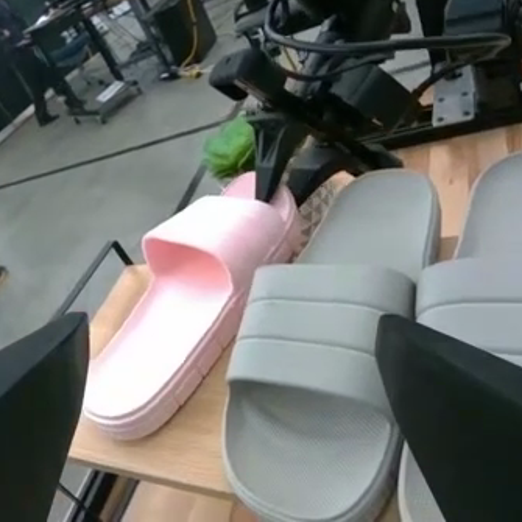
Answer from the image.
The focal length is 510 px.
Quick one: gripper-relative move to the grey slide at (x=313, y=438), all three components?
right: 59 mm, down: 139 mm, forward: 128 mm
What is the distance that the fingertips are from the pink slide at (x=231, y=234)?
294 mm
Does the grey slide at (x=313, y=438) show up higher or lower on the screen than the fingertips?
lower
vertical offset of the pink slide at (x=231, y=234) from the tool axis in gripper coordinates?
down: 73 mm
